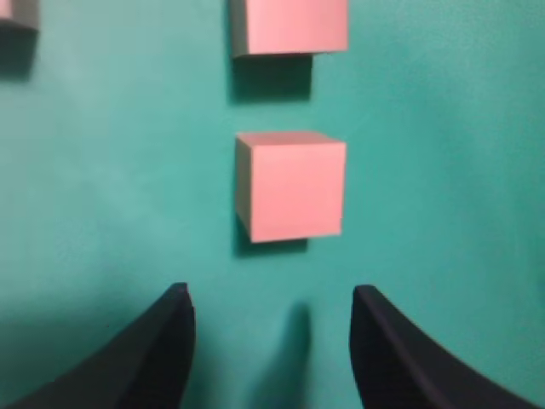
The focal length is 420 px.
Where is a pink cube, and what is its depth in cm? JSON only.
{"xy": [290, 172], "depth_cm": 13.1}
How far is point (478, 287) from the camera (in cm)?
19.8
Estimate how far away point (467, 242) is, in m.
0.190
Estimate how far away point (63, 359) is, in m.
0.158
